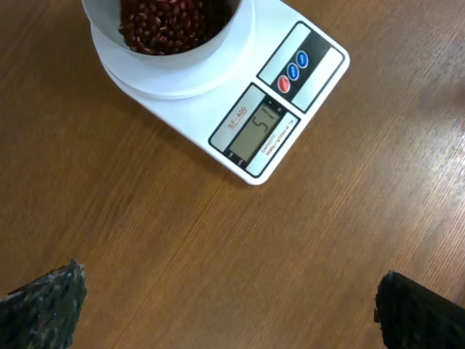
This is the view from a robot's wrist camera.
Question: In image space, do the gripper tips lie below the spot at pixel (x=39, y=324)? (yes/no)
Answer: No.

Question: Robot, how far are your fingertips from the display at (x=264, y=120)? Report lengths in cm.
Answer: Estimated at 20.6 cm.

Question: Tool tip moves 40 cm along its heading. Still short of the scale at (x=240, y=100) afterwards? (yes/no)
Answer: No

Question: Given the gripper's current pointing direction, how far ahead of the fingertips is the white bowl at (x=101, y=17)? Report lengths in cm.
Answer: About 19.6 cm.

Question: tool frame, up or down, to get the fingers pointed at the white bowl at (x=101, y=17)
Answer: It's up.

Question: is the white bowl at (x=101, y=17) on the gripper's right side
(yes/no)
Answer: No

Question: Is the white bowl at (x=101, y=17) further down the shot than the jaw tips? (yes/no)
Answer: No.

